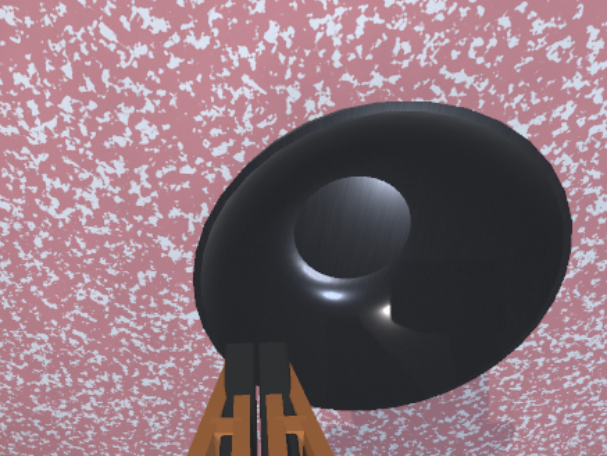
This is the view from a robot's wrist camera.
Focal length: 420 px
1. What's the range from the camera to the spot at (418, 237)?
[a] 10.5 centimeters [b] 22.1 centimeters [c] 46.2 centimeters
[b]
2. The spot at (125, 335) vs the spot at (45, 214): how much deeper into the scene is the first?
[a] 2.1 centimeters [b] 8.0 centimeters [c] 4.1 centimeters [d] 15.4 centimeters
[c]
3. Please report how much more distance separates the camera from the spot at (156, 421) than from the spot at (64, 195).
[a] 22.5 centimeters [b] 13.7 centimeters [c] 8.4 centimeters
[c]
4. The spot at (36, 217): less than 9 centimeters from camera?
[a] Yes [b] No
[b]
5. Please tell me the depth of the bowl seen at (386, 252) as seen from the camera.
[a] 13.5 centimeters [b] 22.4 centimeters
[b]
